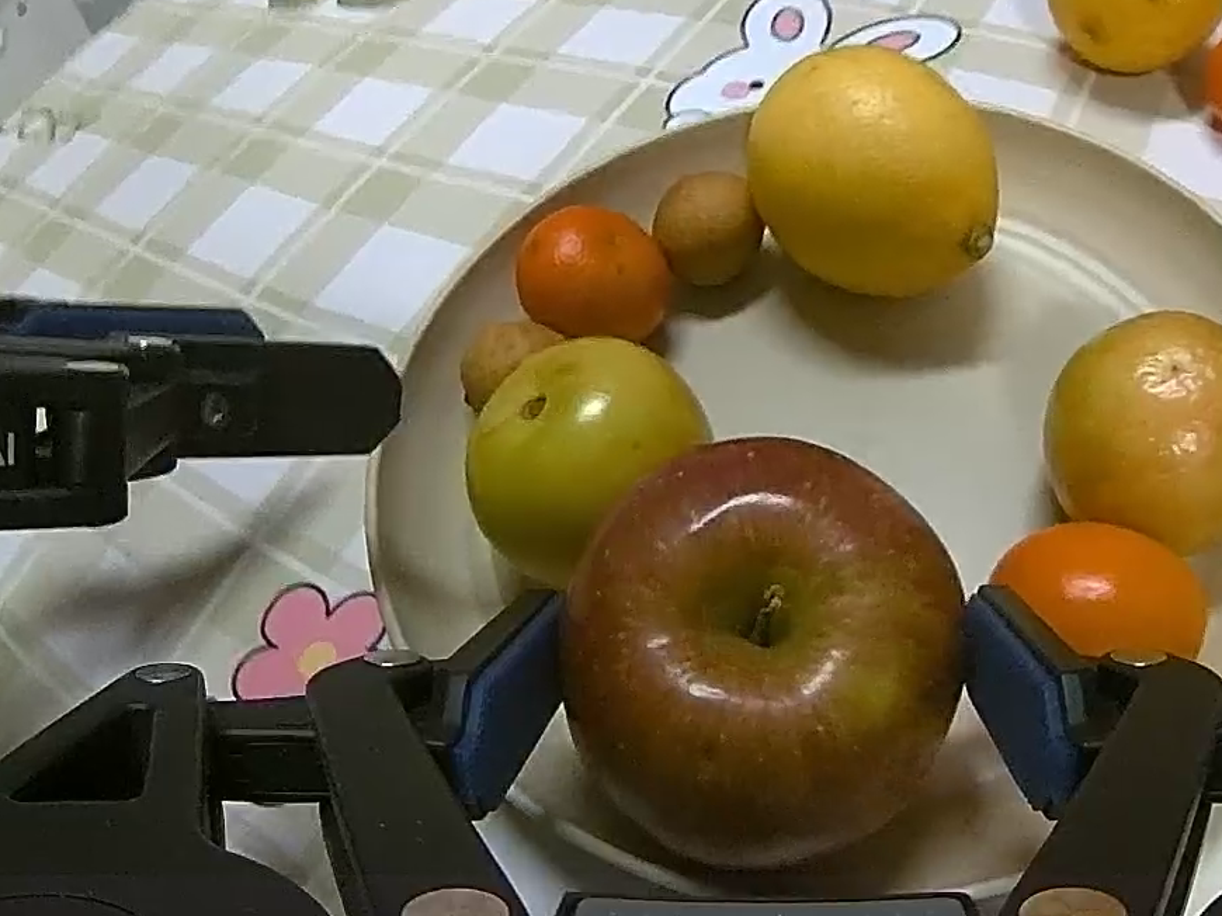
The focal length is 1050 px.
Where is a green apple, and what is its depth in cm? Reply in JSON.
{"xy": [585, 417], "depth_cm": 18.2}
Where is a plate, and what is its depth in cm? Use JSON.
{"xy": [936, 391], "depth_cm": 23.0}
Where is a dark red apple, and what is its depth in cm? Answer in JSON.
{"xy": [763, 613], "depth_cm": 12.6}
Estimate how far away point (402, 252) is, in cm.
28.7
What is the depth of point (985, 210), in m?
0.220
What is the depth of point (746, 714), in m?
0.114
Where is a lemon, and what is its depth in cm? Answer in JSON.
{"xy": [865, 156], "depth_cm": 21.6}
